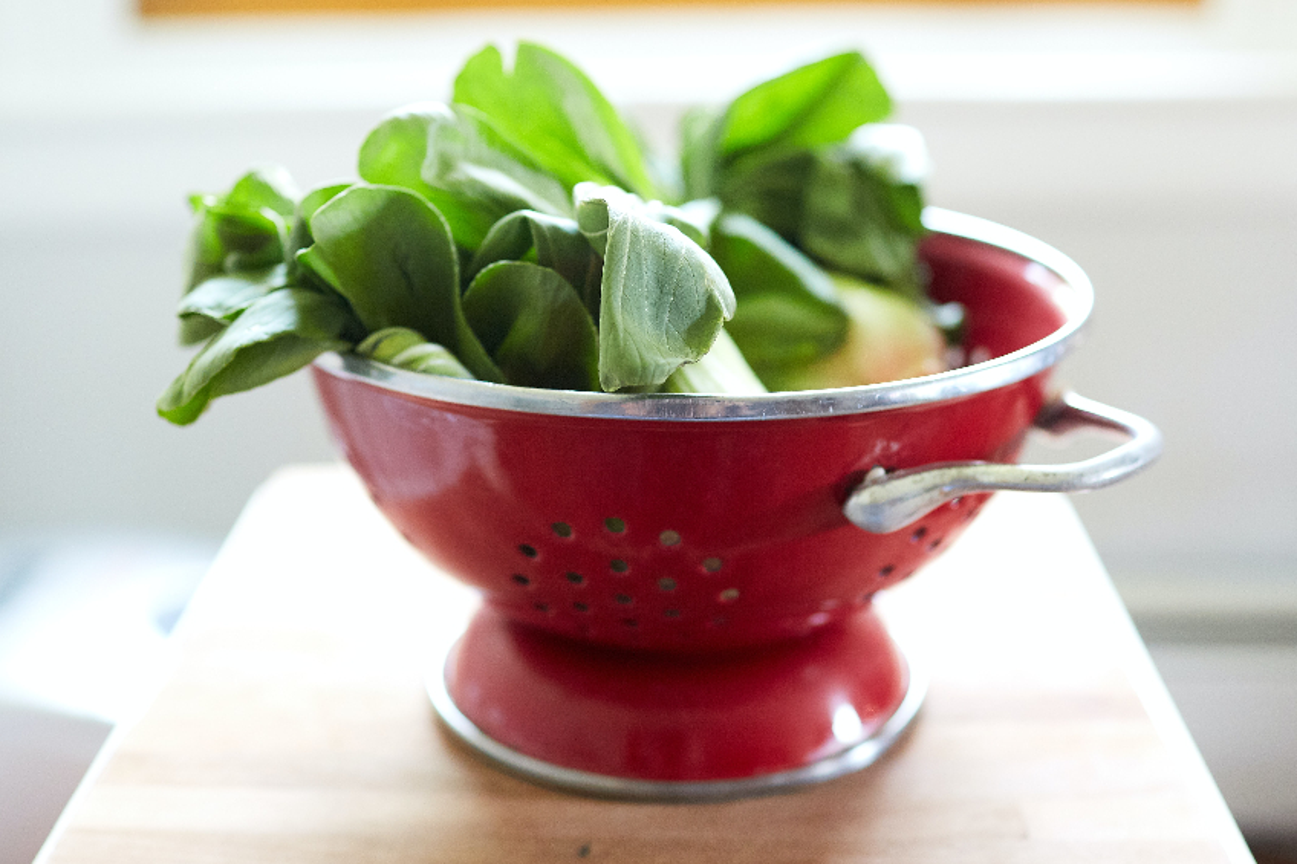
What's the 3D distance pixel (987, 632) to the colander metal handle seen at (990, 476)? Give it in metres. Format: JSON
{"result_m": 0.175}
I'm checking: the bok choy further than 0.3 m from the camera? Format: JSON
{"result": true}
Checking: how far is the colander metal handle from my camera right now? Give it in metres. Format: JSON
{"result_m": 0.545}
Find the distance between the red colander and the camera. Give it in metres. Format: JSON
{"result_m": 0.543}
Figure out whether the colander metal rim seen at (780, 402) or the colander pedestal base is nearer the camera. Format: JSON
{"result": "colander metal rim"}
From this vantage point, how far off is the metal base rim seen at (679, 788)? Give it in metres. Format: JSON
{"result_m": 0.595}
For pixel (805, 367) and pixel (343, 344), whose distance to the camera is larger? Format: JSON
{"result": "pixel (805, 367)"}
Depth of pixel (987, 632) from the viewer? Give it in metres. Format: JSON
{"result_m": 0.707}
